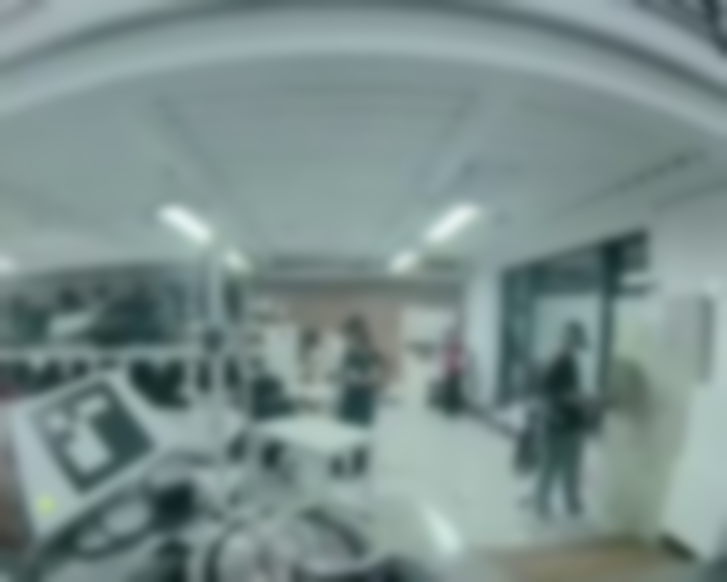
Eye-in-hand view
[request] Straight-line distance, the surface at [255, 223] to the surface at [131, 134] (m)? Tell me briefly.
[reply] Estimated: 2.56 meters.
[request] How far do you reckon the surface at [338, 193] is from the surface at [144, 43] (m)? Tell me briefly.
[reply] approx 2.60 meters
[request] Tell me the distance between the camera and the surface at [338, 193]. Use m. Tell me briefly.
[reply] Roughly 3.93 meters.
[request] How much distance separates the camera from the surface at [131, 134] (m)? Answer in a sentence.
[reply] I'd say 2.28 meters.
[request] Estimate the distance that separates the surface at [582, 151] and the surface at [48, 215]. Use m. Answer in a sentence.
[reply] It comes to 5.17 meters.
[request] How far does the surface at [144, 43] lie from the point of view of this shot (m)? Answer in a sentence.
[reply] The depth is 1.43 meters.
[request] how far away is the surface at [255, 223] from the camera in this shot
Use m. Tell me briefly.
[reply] 4.83 meters from the camera.
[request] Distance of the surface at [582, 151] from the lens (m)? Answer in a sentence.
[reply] It's roughly 2.78 meters from the lens.
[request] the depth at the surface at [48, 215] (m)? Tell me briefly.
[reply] 3.37 meters.
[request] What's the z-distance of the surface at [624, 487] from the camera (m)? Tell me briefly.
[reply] 2.48 meters.
